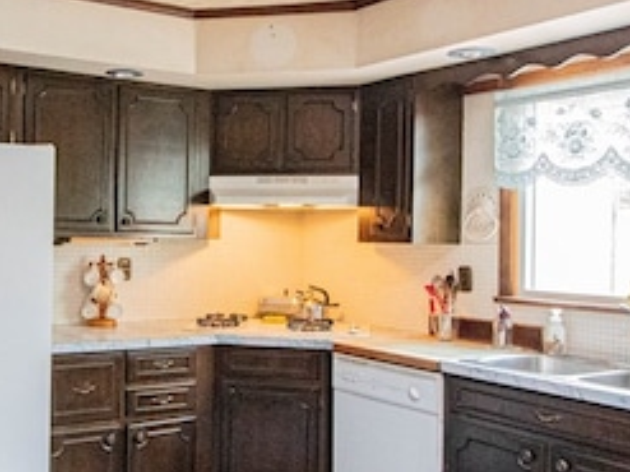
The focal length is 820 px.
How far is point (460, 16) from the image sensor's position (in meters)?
3.51

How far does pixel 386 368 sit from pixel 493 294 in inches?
28.3

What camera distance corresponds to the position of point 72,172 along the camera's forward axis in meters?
3.84

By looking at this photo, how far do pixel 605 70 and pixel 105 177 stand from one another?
7.32 feet

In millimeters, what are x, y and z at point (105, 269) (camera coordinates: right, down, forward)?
(-1106, 176, 4188)

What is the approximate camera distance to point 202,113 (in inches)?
169

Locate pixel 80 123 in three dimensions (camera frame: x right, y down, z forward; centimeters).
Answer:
(-115, -55, 387)

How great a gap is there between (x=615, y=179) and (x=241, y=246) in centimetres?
198

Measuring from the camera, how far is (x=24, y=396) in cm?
323

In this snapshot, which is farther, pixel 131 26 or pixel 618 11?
pixel 131 26

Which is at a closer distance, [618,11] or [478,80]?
[618,11]

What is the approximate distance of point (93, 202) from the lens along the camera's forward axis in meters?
3.91

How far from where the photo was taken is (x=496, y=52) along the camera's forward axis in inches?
146

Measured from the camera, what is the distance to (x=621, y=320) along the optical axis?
11.9 feet

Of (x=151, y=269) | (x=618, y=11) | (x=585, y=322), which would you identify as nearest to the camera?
(x=618, y=11)

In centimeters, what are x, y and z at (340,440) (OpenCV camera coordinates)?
(10, 95, 389)

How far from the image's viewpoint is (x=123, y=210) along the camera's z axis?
4.00 metres

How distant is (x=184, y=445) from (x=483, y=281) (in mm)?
1621

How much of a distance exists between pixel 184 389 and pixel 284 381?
481 mm

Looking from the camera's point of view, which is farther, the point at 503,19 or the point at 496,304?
the point at 496,304

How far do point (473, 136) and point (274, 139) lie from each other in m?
0.96

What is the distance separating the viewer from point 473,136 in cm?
422

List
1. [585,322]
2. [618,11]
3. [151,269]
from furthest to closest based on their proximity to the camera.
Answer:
[151,269] > [585,322] > [618,11]
